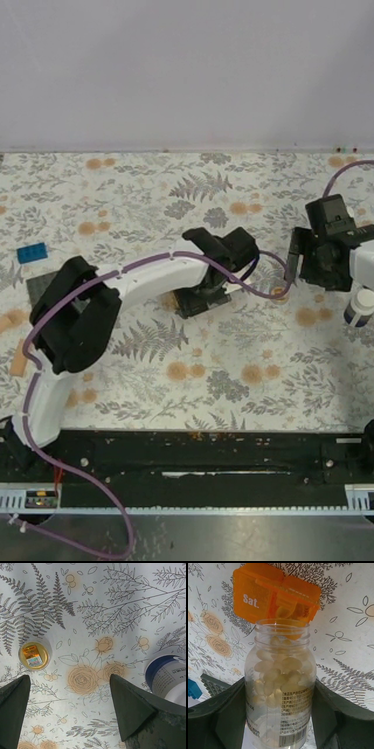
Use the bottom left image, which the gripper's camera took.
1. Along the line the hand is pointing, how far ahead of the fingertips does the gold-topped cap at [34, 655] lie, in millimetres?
49 millimetres
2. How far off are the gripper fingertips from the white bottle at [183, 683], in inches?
3.9 inches
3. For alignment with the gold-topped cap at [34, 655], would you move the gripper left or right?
left
